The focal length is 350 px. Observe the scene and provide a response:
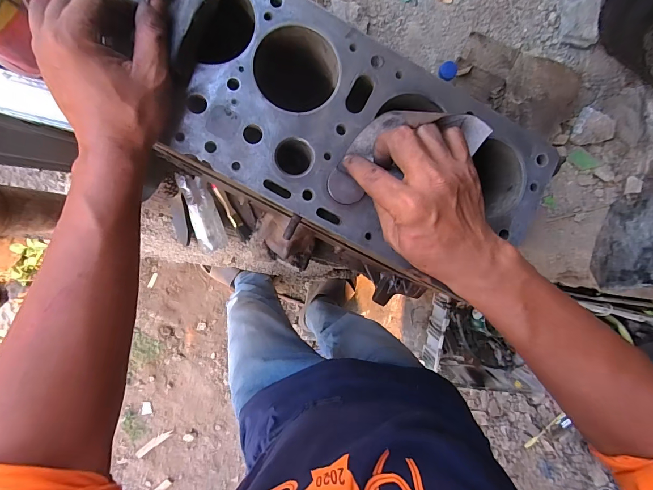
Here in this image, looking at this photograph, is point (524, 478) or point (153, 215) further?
point (524, 478)

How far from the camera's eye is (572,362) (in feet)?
0.91

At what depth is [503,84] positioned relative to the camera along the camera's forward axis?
80.6 centimetres

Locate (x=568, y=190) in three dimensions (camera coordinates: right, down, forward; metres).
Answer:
(0.617, -0.138, 0.882)

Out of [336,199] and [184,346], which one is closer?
[336,199]

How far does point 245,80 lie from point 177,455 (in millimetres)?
1631

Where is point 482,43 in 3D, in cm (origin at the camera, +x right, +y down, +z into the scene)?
(36.0, -46.3, 79.9)

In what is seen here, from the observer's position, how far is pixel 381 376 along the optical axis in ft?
1.60

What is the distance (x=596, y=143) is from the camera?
0.85m

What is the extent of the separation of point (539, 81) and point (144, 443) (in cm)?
183.0

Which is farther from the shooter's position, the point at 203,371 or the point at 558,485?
the point at 558,485

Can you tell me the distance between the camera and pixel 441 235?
0.27m

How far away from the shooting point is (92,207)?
0.26 m

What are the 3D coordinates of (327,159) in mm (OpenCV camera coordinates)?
(1, -81, 328)

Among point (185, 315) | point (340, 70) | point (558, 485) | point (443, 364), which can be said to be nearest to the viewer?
point (340, 70)

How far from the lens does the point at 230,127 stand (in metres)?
0.32

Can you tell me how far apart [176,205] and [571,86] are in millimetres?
955

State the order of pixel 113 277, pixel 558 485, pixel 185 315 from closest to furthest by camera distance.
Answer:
pixel 113 277 → pixel 185 315 → pixel 558 485

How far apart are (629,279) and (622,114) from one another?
39.1 centimetres

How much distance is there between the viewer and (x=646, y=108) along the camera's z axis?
0.85m

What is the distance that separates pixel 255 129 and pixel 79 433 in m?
0.26

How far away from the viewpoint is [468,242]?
0.906 feet

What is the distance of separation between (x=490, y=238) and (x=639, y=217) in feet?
2.61
